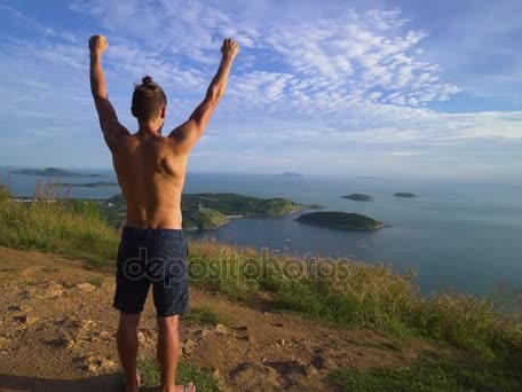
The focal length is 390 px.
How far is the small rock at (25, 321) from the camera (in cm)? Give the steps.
Opposite edges: (15, 319), (39, 319)
Actual size ≈ 19.9 cm
Apparent size = 39 - 15 = 24 px
Distance = focal length · actual size / apparent size = 390 · 19.9 / 24 = 323.4 cm
